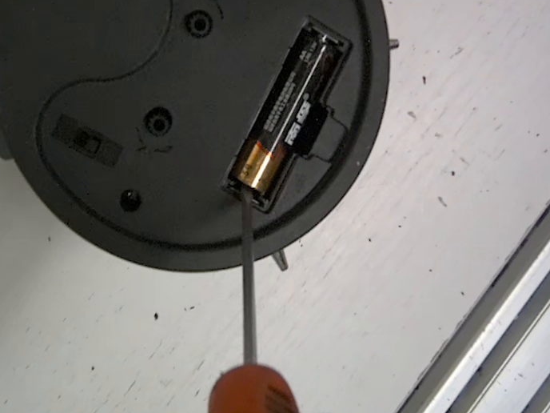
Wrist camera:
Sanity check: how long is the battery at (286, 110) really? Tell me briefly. Looks like 5.1 centimetres.
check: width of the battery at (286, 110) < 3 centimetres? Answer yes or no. Yes.
